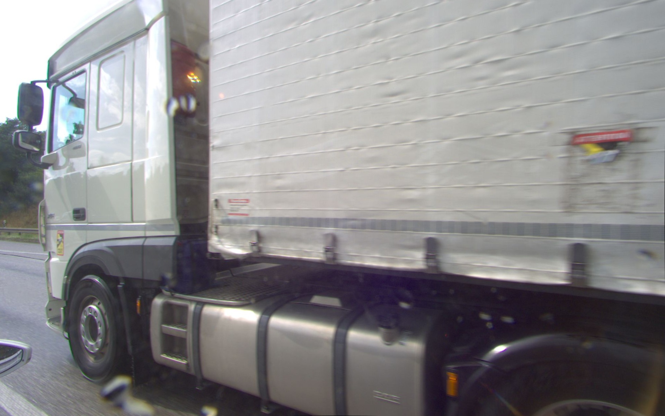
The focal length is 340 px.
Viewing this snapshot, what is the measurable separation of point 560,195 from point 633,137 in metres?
0.27

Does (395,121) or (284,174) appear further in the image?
(284,174)

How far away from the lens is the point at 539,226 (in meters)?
1.31

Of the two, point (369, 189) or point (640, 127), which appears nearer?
point (640, 127)

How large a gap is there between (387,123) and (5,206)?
55677 mm

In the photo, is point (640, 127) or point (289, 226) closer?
point (640, 127)

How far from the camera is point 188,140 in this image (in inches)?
95.9

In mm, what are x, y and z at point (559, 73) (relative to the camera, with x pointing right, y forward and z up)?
(818, 1228, 488)

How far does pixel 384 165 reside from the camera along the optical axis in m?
1.60

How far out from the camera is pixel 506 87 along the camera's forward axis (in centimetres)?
129

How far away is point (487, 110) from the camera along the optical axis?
129 centimetres

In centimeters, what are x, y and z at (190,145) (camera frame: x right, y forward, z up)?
(-101, 242, 47)

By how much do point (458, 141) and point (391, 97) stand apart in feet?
1.38

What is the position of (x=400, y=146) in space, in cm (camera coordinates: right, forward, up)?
(31, 153, 29)

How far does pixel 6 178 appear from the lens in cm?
4206

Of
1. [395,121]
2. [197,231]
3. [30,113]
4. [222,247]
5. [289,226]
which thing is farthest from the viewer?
[30,113]

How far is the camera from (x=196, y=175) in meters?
2.51

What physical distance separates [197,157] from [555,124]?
7.82 ft

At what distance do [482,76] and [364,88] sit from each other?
0.52 metres

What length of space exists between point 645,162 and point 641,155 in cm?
2

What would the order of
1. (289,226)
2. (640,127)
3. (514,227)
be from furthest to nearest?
1. (289,226)
2. (514,227)
3. (640,127)

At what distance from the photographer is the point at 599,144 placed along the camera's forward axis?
3.75ft

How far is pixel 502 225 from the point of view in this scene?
58.2 inches
